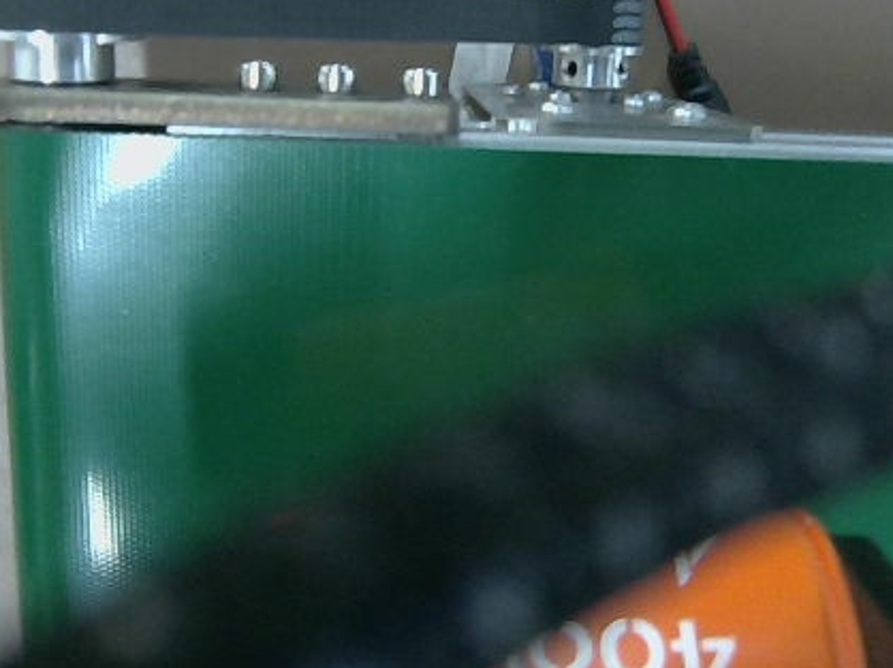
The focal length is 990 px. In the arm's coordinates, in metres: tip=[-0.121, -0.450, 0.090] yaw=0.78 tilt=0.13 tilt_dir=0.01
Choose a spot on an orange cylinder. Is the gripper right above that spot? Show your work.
Orange cylinder: at (738, 634)
Going straight down, the gripper lands at: (525, 572)
Gap right in the image ≈ 0.025 m
Gap up in the image ≈ 0.006 m, ignoring height (the point only appears below the landing spot because of the viewpoint)
Image right, in the arm's axes = (cos(yaw), sin(yaw)) = (cos(0.78), sin(0.78)) = (0.711, 0.703)
Image up, in the arm's axes = (-sin(yaw), cos(yaw)) = (-0.703, 0.711)
Move = gap right * image right + gap up * image up = 0.025 * (0.711, 0.703) + 0.006 * (-0.703, 0.711) = (0.014, 0.022) m
Goal = tip + move = (-0.121, -0.450) + (0.014, 0.022) = (-0.107, -0.428) m
Distance to move = sqrt(0.014^2 + 0.022^2) = 0.026 m
Lined up (within 0.02 m)? 0.026 >= 0.02, so no
